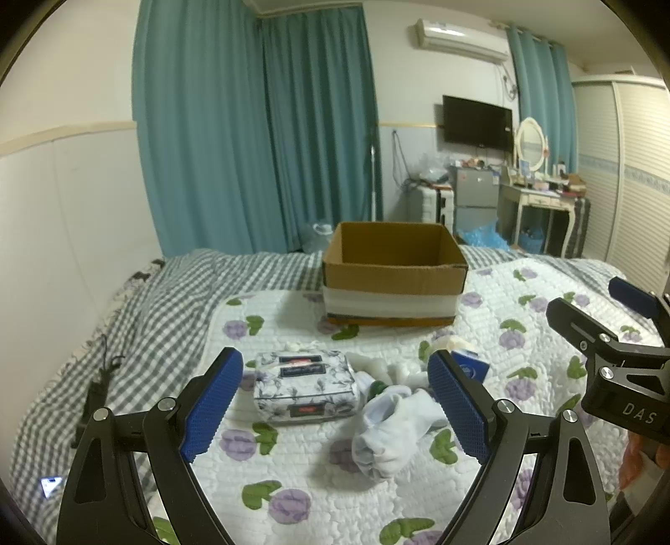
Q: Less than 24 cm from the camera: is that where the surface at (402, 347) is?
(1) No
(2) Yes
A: 1
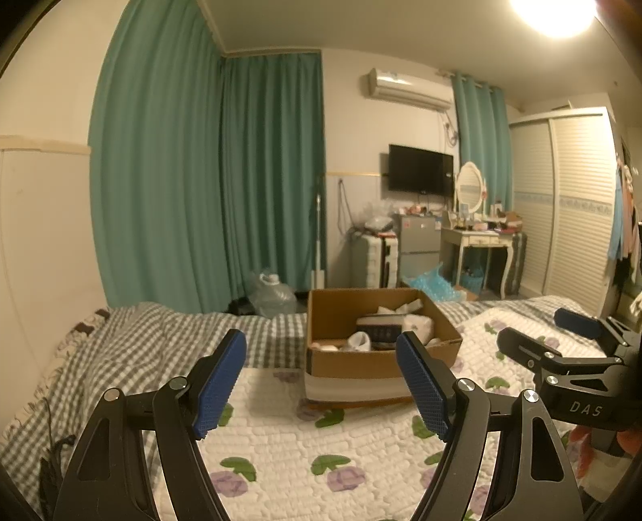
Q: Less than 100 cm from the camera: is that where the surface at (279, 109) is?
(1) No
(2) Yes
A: 1
